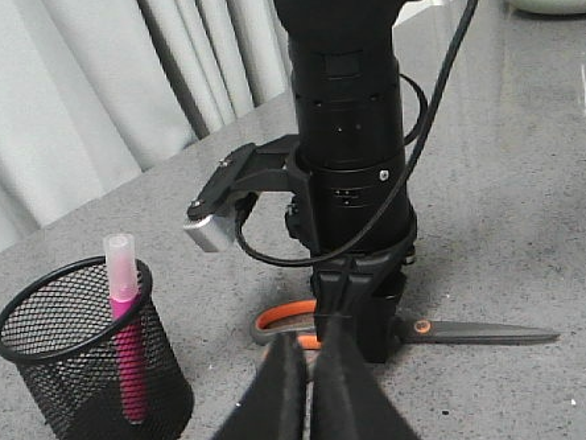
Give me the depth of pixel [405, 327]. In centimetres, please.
42.5 cm
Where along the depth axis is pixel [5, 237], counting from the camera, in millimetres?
689 mm
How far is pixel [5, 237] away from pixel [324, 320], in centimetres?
44.4 cm
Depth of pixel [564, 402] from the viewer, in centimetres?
35.4 cm
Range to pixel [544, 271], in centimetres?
44.8 cm
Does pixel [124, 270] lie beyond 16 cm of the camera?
Yes
